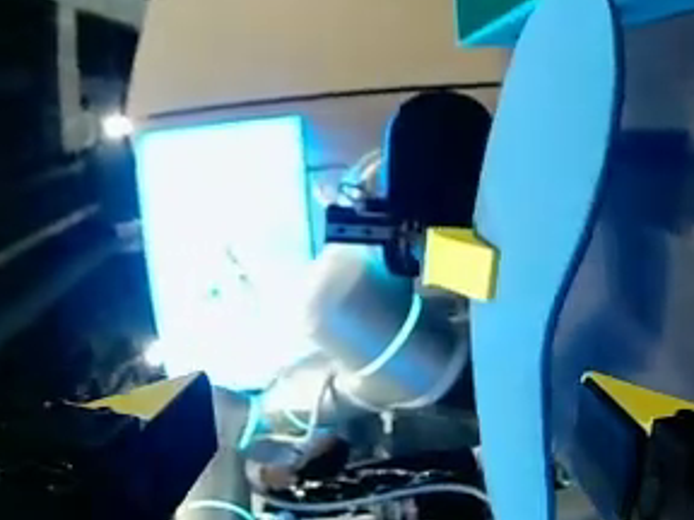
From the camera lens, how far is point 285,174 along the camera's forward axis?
1.823 metres

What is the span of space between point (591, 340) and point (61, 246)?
4996mm

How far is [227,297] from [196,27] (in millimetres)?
1124

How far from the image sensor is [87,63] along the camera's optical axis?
15.203ft

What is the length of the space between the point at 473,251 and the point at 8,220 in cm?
477.7

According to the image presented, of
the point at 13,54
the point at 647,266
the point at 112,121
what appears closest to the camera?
the point at 647,266

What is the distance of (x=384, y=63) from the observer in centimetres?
184.4

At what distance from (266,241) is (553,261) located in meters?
1.752

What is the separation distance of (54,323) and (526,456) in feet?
16.809

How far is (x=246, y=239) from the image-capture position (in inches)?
73.27

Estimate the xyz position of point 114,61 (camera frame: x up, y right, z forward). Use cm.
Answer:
(208.1, -260.8, 484.5)

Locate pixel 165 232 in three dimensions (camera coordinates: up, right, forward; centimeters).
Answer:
(9.1, -69.0, 183.6)

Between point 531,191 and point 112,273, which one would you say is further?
point 112,273

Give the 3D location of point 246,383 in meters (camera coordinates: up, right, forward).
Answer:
(-0.503, -0.405, 1.978)

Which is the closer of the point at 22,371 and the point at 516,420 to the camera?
the point at 516,420

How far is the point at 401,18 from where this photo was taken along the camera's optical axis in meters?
1.901

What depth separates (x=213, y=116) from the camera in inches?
71.16

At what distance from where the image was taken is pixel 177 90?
71.92 inches

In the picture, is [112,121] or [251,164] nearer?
[251,164]

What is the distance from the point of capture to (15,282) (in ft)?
12.794

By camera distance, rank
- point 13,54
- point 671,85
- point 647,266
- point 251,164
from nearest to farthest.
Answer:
point 671,85, point 647,266, point 251,164, point 13,54

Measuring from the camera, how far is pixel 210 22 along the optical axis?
1922 mm

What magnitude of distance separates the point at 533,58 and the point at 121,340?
5748mm
